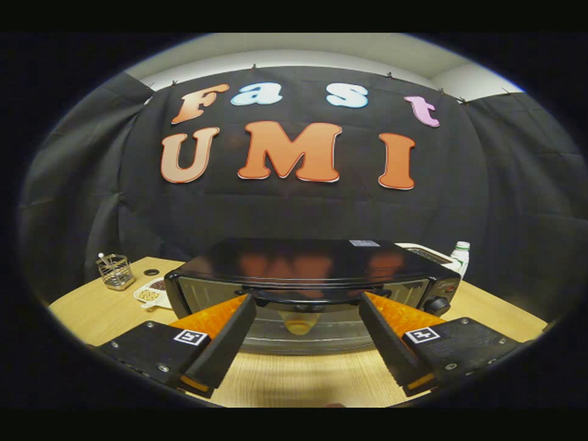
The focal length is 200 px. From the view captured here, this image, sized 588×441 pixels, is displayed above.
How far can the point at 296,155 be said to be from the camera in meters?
0.649

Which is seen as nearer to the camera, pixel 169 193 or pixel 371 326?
pixel 371 326

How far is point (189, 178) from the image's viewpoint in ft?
2.281

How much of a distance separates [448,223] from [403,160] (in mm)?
361

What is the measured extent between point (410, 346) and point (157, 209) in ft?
3.127

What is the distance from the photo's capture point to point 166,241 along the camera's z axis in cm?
74.1

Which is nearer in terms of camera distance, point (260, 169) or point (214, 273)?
point (214, 273)

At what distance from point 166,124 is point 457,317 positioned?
4.353ft

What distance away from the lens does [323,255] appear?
0.900 ft

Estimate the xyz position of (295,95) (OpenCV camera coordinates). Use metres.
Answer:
(-0.006, -0.558, 0.619)

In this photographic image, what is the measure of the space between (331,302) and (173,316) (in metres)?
0.379

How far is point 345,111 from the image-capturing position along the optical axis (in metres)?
0.613

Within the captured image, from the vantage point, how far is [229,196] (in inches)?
27.28

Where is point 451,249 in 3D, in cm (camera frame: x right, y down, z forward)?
(68.0, 14.3, 64.6)

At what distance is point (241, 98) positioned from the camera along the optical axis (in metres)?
0.632

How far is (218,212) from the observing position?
0.705 metres

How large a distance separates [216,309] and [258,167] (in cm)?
62.1

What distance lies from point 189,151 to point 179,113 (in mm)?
271

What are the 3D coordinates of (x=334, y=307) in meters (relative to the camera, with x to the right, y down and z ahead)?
(0.033, 0.083, 0.147)

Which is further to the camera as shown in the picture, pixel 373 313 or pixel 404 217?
pixel 404 217

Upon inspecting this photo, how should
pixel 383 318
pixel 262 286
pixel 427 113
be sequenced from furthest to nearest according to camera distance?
1. pixel 427 113
2. pixel 262 286
3. pixel 383 318

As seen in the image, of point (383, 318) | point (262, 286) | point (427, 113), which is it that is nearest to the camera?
point (383, 318)

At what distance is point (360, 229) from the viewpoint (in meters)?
0.672
